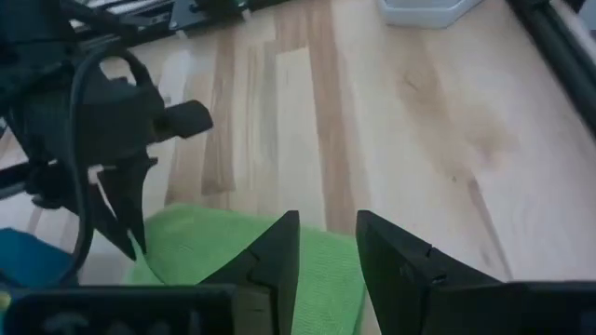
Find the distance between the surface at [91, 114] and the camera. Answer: 15.5 cm
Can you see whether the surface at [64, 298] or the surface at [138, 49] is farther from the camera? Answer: the surface at [138, 49]
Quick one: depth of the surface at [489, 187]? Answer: 24.8 cm
